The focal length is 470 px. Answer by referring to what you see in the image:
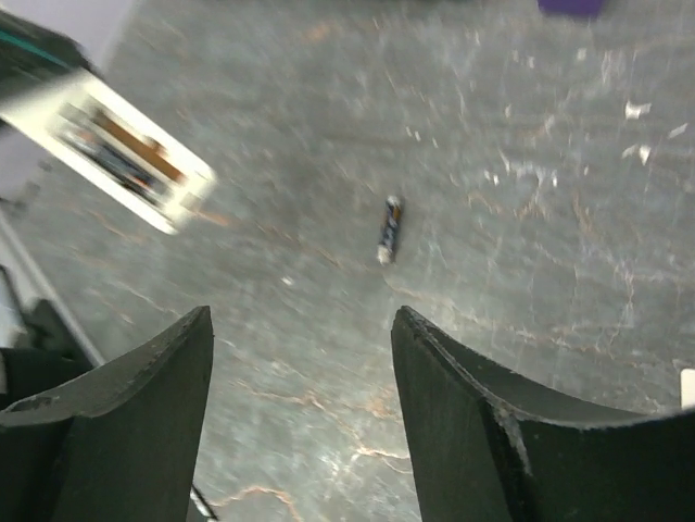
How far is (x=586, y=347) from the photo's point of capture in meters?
0.24

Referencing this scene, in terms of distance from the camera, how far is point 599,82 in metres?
0.27

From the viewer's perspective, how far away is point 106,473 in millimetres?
67

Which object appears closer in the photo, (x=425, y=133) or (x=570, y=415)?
(x=570, y=415)

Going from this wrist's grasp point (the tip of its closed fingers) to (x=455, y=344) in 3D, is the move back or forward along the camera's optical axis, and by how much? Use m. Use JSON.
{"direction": "back", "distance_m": 0.037}

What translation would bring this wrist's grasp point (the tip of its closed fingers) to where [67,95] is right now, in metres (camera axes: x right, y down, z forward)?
(-0.093, -0.081, 0.022)

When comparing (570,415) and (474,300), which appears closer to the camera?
(570,415)

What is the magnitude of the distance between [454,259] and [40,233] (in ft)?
1.49

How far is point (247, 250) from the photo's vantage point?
355mm

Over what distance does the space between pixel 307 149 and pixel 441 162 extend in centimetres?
10.3

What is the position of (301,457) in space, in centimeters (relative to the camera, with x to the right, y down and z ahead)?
(-3.0, 12.6, 29.8)

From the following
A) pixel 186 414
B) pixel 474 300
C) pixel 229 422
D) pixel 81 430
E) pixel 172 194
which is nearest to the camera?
pixel 81 430

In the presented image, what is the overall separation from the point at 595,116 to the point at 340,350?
0.20 m

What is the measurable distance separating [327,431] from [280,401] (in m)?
0.04

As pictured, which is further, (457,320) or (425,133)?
(425,133)

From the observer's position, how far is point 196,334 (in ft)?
0.40

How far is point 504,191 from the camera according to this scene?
280 mm

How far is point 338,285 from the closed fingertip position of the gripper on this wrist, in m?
0.17

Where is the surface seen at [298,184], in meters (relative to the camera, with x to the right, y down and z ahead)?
(-0.037, -0.057, 0.347)

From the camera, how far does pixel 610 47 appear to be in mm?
272

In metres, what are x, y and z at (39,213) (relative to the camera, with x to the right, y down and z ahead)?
(-0.347, -0.053, 0.499)

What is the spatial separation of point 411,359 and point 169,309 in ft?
0.99

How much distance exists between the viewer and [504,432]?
67 mm

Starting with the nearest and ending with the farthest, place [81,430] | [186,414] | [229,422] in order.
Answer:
[81,430]
[186,414]
[229,422]

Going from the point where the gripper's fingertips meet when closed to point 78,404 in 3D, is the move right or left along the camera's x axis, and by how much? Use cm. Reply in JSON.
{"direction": "left", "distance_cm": 2.8}

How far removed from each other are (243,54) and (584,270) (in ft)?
1.05

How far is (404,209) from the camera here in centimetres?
30.5
